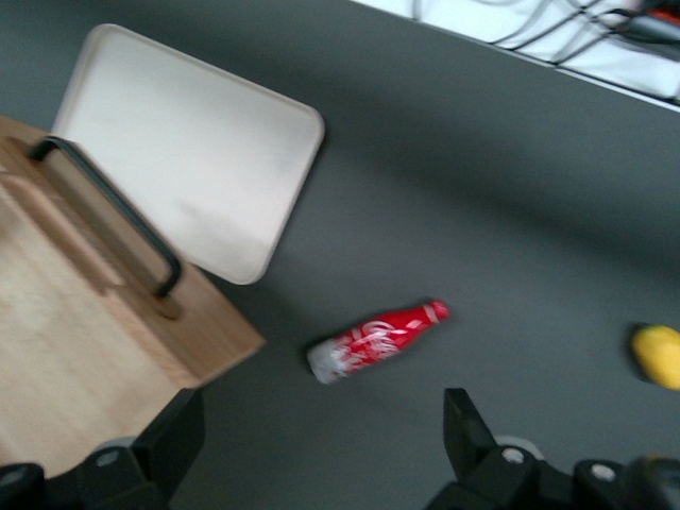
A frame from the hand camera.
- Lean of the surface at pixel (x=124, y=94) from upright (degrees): 89°
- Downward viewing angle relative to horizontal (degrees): 82°
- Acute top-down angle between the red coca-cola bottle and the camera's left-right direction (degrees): 26°
